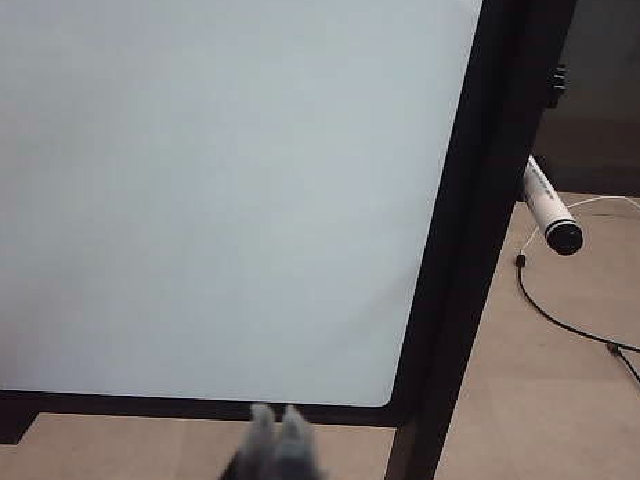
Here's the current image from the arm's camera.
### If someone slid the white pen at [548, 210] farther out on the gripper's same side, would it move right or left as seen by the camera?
Right

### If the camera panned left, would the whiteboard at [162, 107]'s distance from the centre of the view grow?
No

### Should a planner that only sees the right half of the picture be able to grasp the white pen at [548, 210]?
Yes

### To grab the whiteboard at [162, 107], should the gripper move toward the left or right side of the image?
Left

